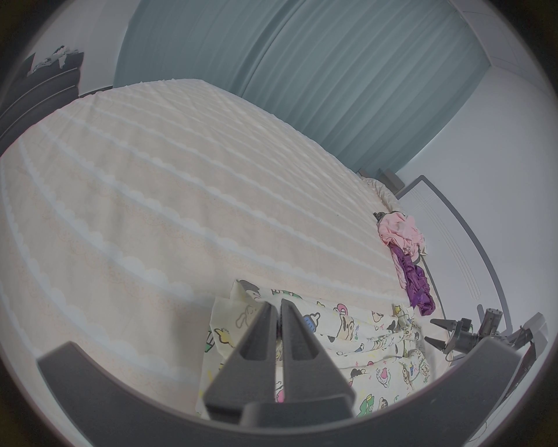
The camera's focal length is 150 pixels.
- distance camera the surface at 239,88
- Maybe 957 millimeters.
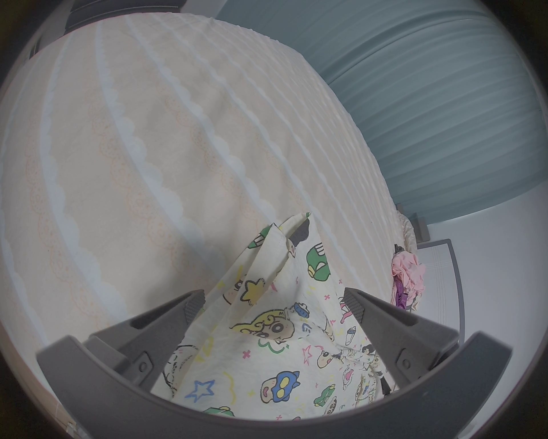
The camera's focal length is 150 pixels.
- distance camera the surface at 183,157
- Maybe 116 millimeters.
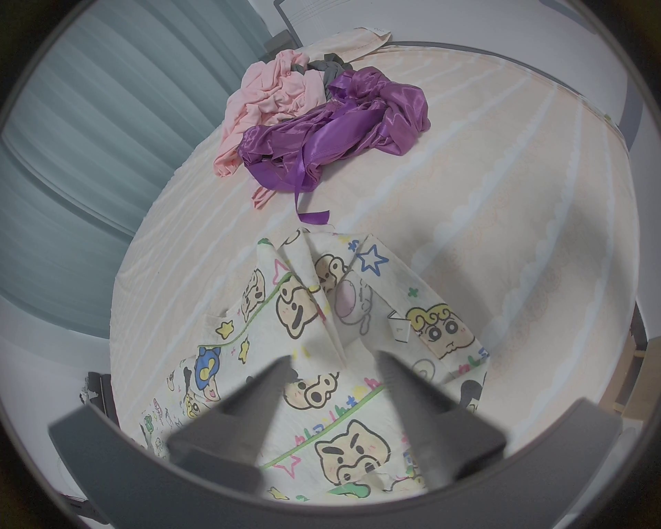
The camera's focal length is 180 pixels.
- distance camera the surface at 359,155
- Maybe 202 millimeters.
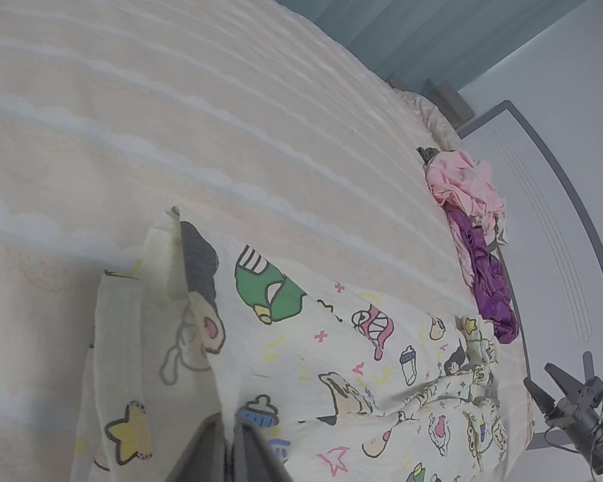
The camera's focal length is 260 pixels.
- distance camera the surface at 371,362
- Maybe 184 millimeters.
